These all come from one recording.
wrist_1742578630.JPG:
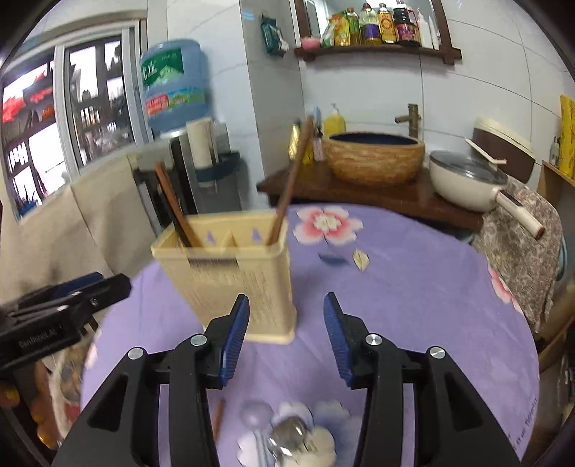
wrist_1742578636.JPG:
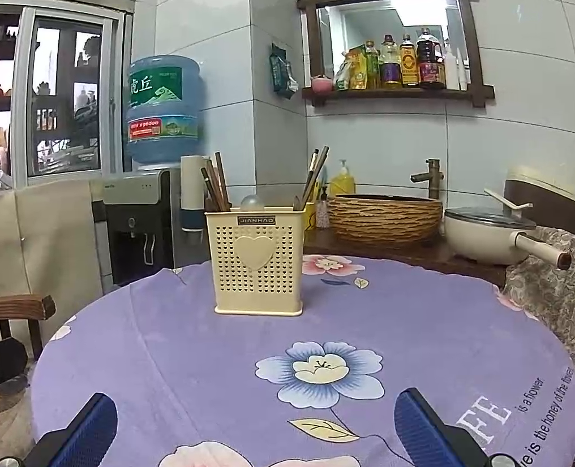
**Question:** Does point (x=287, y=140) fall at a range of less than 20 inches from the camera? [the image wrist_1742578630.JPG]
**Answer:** no

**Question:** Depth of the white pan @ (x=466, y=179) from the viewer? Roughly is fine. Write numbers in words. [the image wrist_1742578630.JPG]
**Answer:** sixteen inches

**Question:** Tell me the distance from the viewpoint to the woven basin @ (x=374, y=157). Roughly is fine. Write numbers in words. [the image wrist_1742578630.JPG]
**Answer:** twenty-three inches

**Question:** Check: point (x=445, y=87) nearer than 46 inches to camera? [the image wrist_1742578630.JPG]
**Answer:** yes

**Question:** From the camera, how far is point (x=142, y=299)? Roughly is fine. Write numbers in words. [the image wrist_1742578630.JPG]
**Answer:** fourteen inches

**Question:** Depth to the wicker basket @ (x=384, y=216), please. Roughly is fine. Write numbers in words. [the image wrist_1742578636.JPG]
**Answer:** thirty-eight inches

